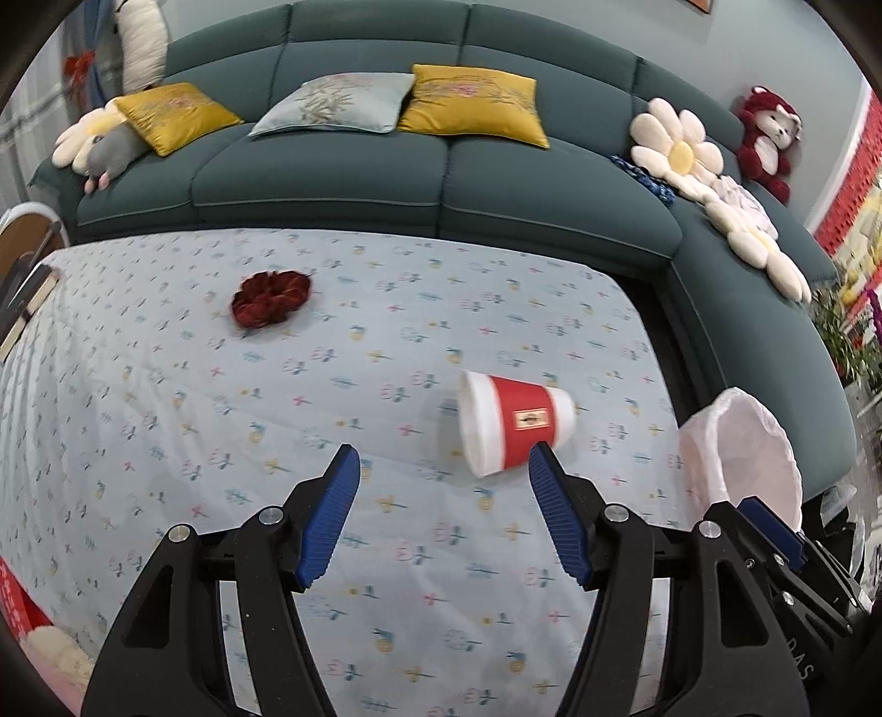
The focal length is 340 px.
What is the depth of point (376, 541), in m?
0.22
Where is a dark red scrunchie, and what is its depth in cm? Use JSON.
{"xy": [264, 299], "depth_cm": 30.6}
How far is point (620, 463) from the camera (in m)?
0.28
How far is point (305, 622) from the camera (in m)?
0.17
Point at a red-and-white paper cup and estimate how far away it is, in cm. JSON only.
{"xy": [506, 417], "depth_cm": 24.8}
